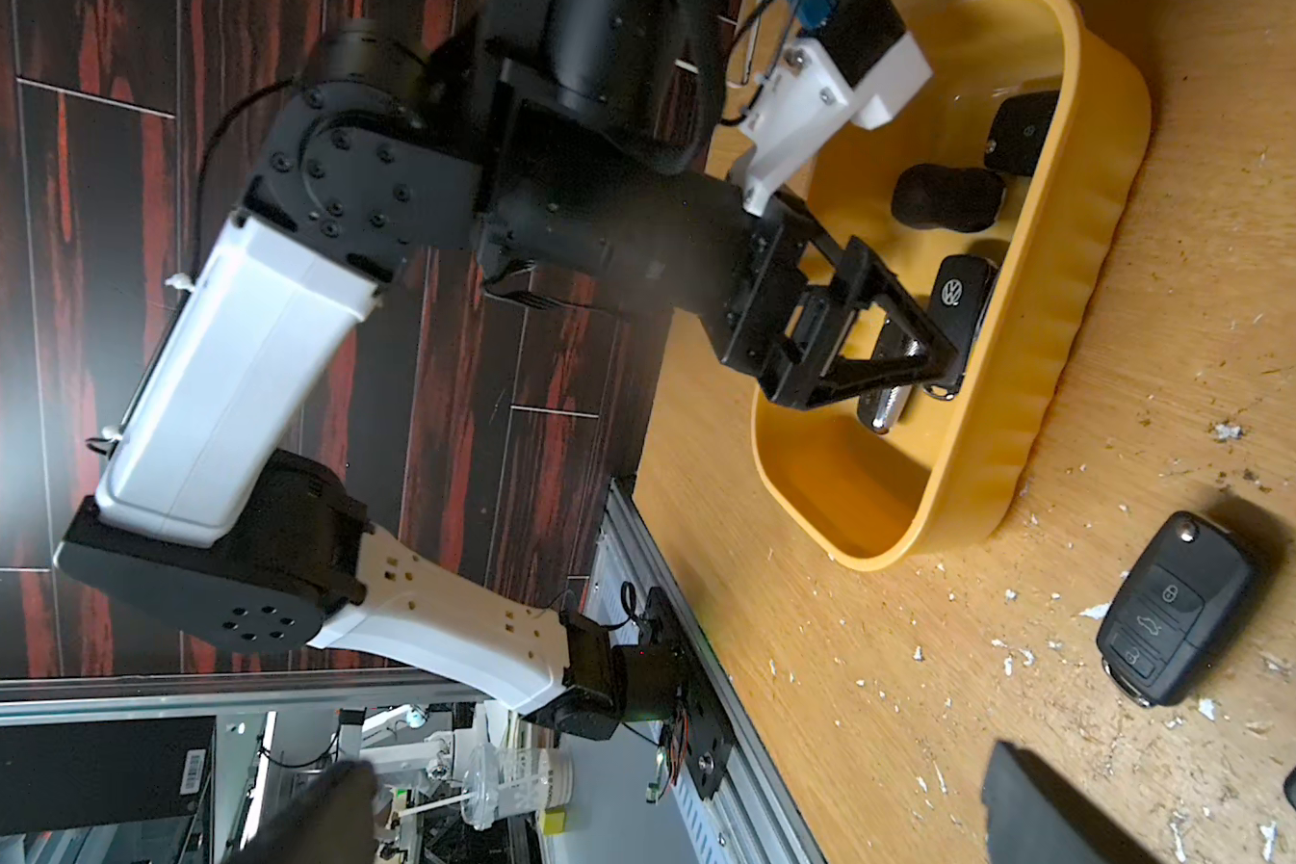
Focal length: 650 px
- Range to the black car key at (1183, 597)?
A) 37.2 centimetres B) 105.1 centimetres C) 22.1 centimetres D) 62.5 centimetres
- C) 22.1 centimetres
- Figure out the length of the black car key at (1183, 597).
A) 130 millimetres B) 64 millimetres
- B) 64 millimetres
